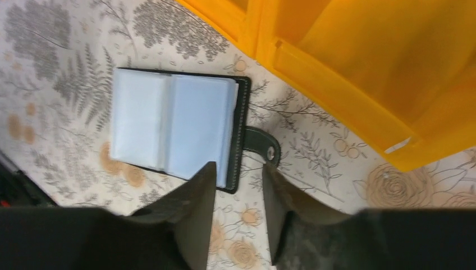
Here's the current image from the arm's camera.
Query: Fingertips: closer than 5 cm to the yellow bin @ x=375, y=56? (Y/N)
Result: N.
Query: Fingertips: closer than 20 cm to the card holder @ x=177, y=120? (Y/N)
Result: Y.
